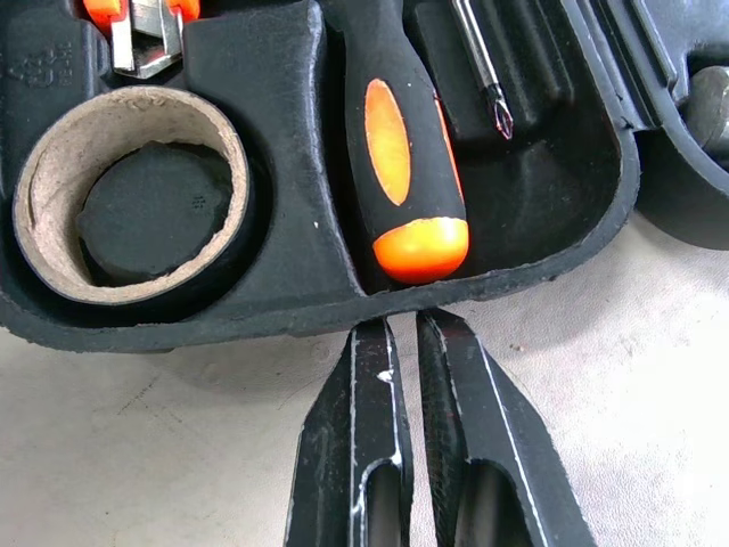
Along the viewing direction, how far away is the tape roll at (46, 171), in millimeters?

The camera's distance to the tape roll at (46, 171) comes out to 99 millimetres.

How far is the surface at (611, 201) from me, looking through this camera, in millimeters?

The surface at (611, 201) sits 93 millimetres from the camera.

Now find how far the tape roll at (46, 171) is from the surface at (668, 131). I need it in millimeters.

Going straight from the surface at (668, 131) to the tape roll at (46, 171) covers 140 millimetres.

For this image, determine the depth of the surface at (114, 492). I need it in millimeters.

The camera sees the surface at (114, 492) at a depth of 105 millimetres.

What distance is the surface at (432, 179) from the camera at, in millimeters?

The depth at the surface at (432, 179) is 98 millimetres.

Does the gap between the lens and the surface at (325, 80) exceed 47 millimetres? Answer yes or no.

yes

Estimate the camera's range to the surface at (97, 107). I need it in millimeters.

Seen from the camera, the surface at (97, 107) lies at a depth of 101 millimetres.

